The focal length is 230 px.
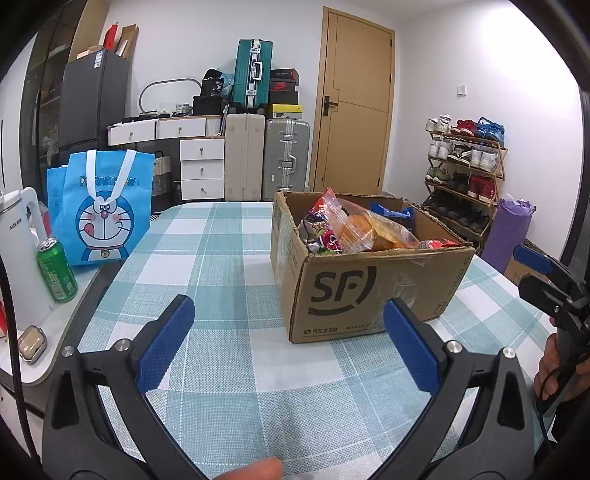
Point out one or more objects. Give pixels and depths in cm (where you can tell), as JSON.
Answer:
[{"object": "bench", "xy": [229, 259], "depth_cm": 33.1}, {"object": "shoe rack", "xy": [465, 177], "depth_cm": 131.2}, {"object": "green can", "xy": [57, 270]}, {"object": "box", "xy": [369, 273], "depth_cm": 16.7}, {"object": "cartoon bag", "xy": [103, 211], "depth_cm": 36.1}, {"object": "white kettle", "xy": [18, 259]}]

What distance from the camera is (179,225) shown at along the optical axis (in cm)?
42.2

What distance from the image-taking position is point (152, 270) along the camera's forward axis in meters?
0.278

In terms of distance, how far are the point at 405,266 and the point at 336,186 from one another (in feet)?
7.905

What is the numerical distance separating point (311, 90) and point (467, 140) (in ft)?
4.994

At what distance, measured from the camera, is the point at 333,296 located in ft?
0.565

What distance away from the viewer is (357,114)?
2.154 metres

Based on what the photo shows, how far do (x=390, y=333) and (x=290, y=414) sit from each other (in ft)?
0.349

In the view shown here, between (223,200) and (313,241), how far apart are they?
1.693 meters

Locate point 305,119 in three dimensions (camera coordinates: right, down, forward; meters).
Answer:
(0.171, -1.113, 2.082)

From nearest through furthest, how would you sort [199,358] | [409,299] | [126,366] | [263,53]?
[126,366]
[199,358]
[409,299]
[263,53]

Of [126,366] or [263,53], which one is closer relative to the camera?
[126,366]

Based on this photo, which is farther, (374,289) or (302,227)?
(302,227)

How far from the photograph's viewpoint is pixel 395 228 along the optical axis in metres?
0.188

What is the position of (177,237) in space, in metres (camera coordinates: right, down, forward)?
(-0.199, 0.013, 0.374)

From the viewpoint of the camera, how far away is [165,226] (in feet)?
1.339

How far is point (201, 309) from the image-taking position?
227 mm

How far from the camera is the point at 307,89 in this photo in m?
1.943
